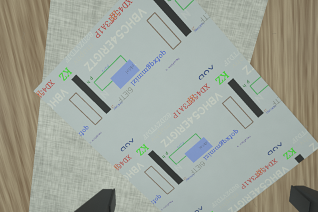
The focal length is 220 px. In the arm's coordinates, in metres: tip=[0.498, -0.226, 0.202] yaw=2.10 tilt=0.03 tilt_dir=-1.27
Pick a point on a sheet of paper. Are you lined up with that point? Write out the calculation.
Sheet of paper: at (176, 108)
Going straight down, the gripper lands at: (177, 120)
Error right in the picture: about -0.001 m
Error up in the picture: about 0.017 m
Picture right, in the arm's axes = (cos(yaw), sin(yaw)) = (cos(2.10), sin(2.10)) = (-0.505, 0.863)
Picture up, in the arm's axes = (-sin(yaw), cos(yaw)) = (-0.863, -0.505)
Move = error right * picture right + error up * picture up = -0.001 * (-0.505, 0.863) + 0.017 * (-0.863, -0.505) = (-0.014, -0.009) m
New position = tip + move = (0.498, -0.226) + (-0.014, -0.009) = (0.484, -0.235) m
Distance to move = sqrt((-0.014)^2 + (-0.009)^2) = 0.017 m
Lined up (within 0.02 m)? 0.017 < 0.02, so yes
